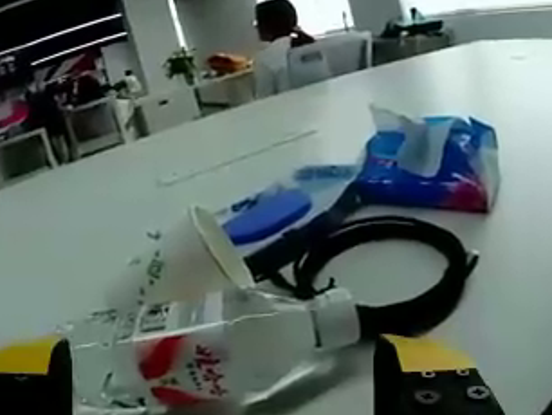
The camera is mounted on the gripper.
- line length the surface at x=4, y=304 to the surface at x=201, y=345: 31 cm
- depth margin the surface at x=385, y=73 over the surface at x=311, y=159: 67 cm
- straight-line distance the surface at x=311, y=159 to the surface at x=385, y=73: 85 cm
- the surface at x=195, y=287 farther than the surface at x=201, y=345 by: 4 cm
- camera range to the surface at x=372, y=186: 37 cm
